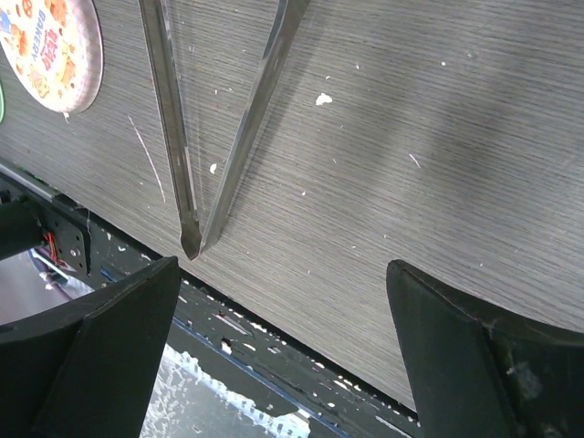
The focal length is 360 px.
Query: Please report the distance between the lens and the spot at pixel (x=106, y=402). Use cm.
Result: about 9.1 cm
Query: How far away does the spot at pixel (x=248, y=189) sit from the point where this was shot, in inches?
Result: about 10.6 in
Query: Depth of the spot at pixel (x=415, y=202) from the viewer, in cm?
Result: about 21.0 cm
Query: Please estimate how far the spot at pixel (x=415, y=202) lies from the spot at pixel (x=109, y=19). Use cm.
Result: about 27.0 cm
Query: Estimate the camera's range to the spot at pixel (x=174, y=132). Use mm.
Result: about 286 mm
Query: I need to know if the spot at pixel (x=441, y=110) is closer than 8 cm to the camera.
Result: no
